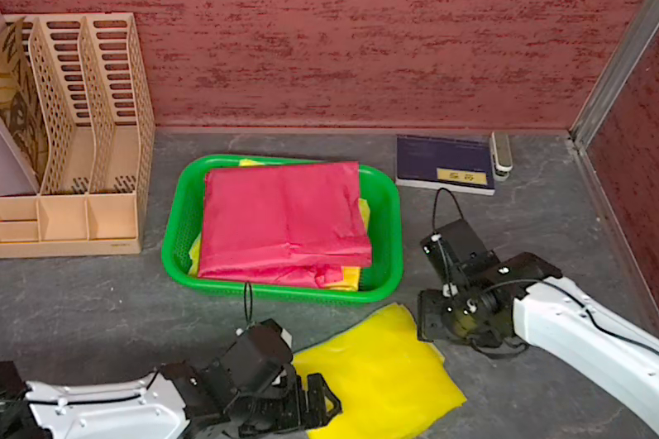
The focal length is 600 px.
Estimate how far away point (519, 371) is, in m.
0.92
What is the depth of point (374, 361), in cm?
90.9
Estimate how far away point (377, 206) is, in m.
1.03
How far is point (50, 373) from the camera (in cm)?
91.7
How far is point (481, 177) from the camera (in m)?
1.15
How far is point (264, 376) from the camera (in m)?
0.68
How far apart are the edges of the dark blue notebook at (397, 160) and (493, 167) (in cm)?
18.5
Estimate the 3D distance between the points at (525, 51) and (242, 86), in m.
0.54
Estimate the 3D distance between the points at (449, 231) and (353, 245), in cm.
24.5
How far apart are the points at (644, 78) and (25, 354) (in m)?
1.16
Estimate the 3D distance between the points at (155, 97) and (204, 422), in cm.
73.3
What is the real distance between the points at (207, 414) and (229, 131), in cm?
72.4
